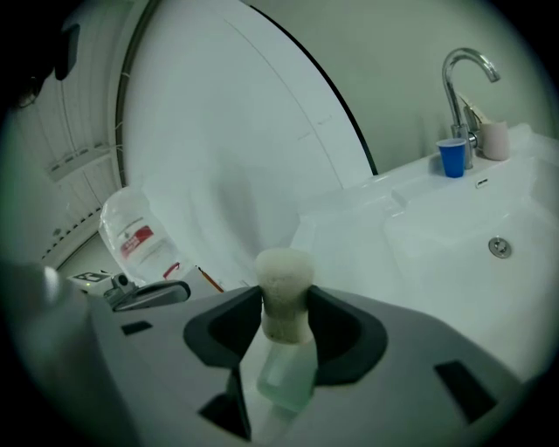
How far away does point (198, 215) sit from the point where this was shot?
82 centimeters
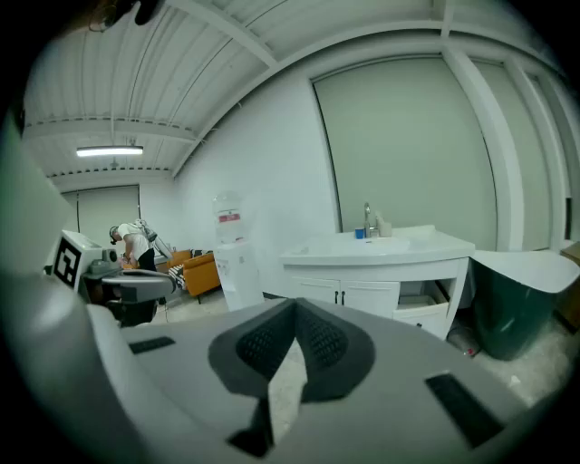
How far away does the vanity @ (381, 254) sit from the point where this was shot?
56 centimeters
